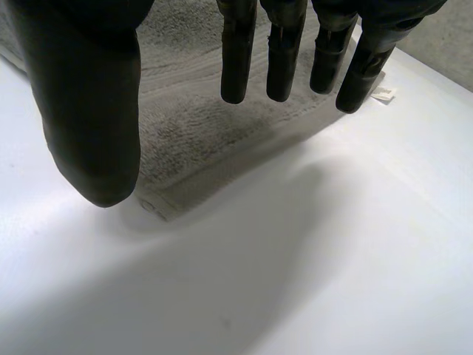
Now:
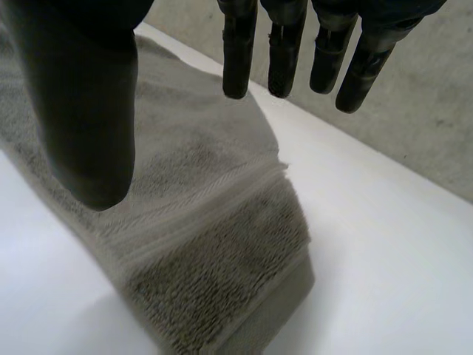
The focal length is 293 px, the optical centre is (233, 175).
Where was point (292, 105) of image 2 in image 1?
[427, 68]
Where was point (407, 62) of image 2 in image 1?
out of view
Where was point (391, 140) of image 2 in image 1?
out of view
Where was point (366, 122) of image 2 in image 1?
out of view
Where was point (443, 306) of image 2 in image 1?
out of view
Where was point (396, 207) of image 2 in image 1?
out of view
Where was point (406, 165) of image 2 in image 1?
out of view
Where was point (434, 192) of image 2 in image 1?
out of view
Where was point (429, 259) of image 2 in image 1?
out of view
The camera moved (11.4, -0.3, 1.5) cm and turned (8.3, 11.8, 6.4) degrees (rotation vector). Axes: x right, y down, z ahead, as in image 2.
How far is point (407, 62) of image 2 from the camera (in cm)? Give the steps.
In image 1: out of view, so can't triangulate
Estimated depth: about 57.2 cm
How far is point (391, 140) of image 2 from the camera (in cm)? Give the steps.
In image 1: out of view, so can't triangulate
Estimated depth: about 62.0 cm
